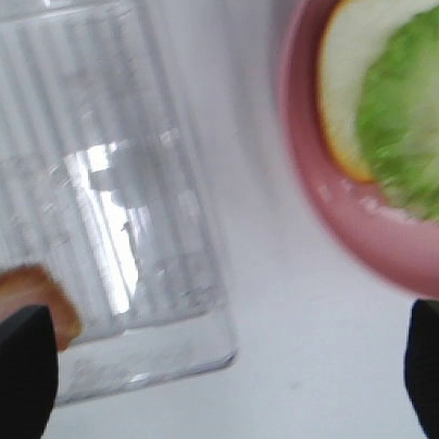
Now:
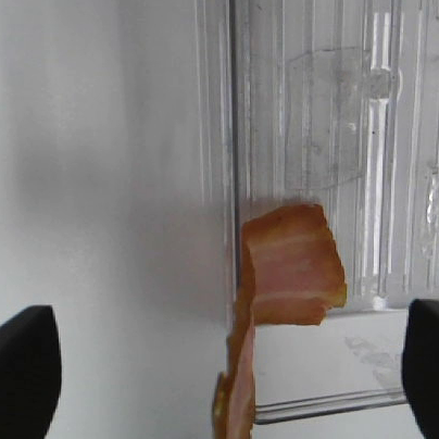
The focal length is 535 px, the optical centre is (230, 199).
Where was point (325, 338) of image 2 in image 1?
[78, 363]
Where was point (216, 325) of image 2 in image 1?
out of view
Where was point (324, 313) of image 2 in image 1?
[65, 346]
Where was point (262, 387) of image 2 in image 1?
hidden
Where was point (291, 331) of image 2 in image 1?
hidden
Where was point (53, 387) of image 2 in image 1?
on the gripper
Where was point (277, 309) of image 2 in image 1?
hidden
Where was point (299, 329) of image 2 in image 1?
hidden
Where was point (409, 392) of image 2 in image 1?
on the gripper
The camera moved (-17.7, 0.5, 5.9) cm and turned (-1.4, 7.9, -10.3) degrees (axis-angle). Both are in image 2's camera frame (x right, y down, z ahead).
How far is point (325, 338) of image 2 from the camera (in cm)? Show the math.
In image 1: (78, 363)
Lens distortion: small
Without the rotation = (78, 363) rotated by (1.4, -7.9, 10.3) degrees = (-31, 319)
Disparity in x = -31 - 325 = -356 px
Pixels from centre = -31 - 230 = -261 px
Depth = (focal length * move right - pixels from centre * move ahead) / disparity = (535 * (-17.7) - (-261) * 5.9) / (-356) = (-9469.5 - (-1539.9)) / (-356) = -7929.6 / (-356) = 22.3 cm
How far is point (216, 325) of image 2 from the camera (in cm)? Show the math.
In image 1: out of view, so can't triangulate
Estimated depth ~ 21.3 cm
